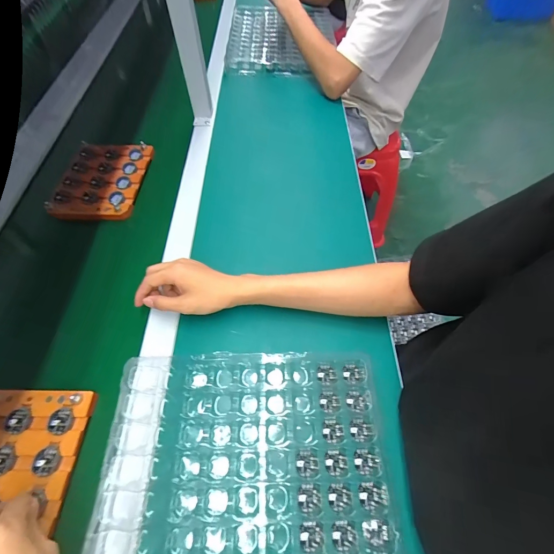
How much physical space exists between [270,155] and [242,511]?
80.2 cm

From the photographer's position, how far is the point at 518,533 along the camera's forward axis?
17.8 centimetres

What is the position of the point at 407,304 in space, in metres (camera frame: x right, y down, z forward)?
(0.166, 0.035, 0.384)

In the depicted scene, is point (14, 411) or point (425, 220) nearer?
point (14, 411)

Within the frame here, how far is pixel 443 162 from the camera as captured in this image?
1600 mm

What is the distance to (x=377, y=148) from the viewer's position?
955 millimetres

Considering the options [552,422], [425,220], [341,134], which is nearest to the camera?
[552,422]

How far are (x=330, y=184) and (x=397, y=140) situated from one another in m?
0.29

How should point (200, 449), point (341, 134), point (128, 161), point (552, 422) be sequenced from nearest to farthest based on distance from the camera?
point (552, 422) < point (200, 449) < point (128, 161) < point (341, 134)

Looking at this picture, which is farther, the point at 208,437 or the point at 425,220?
the point at 425,220

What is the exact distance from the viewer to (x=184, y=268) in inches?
15.35

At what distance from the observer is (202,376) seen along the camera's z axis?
38.6cm

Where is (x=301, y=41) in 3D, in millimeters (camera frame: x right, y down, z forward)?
(55, -531, 684)

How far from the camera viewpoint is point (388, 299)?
38.8 cm

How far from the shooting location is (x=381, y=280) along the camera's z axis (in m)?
0.38

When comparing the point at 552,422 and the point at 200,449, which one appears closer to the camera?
the point at 552,422

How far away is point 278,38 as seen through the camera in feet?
2.62

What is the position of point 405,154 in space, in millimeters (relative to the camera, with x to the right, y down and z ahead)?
(666, -637, 1575)

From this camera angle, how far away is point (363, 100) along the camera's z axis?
82.5 centimetres

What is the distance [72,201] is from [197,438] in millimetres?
464

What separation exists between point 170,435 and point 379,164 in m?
0.99

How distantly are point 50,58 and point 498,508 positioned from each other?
5.029ft

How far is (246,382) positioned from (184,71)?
591 mm
